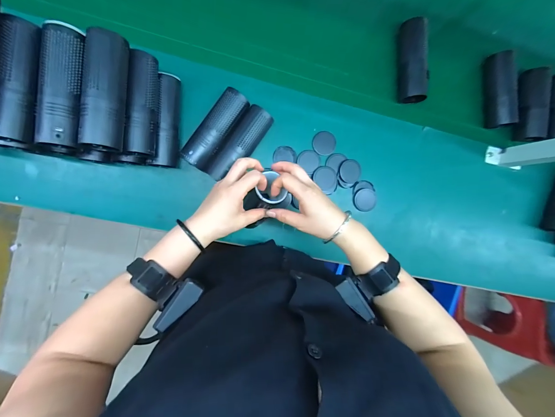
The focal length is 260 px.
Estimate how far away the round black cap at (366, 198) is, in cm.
57.8
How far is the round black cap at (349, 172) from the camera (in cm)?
56.4
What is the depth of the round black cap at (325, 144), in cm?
56.2
